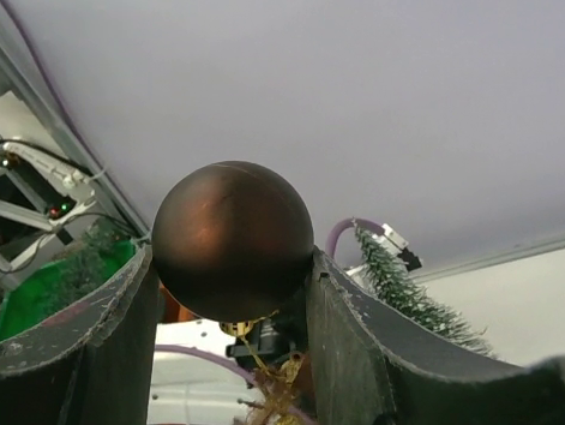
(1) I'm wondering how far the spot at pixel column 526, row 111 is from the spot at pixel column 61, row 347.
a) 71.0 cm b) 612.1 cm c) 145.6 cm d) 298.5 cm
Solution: a) 71.0 cm
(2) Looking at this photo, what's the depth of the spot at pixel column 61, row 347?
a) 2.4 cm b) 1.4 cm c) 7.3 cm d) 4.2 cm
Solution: c) 7.3 cm
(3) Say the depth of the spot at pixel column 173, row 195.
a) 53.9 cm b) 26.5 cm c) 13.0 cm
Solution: c) 13.0 cm
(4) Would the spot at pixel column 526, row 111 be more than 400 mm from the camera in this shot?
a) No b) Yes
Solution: b) Yes
